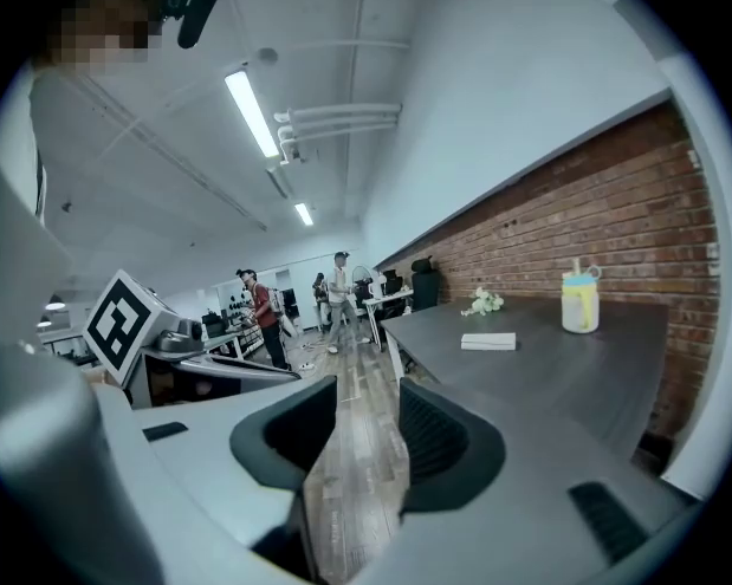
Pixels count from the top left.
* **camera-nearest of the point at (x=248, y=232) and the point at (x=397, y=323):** The point at (x=397, y=323).
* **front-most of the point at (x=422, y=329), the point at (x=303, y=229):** The point at (x=422, y=329).
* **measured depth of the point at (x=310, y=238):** 4.95 meters.
